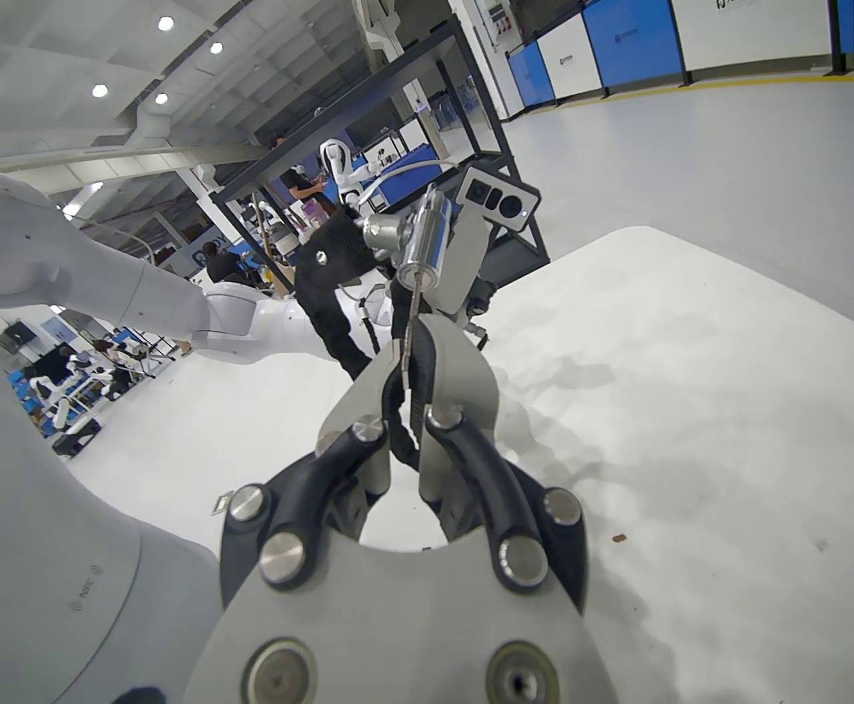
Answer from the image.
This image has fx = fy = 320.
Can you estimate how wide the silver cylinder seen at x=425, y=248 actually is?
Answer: 0.6 inches
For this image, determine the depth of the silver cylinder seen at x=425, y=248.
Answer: The depth is 5.0 inches.
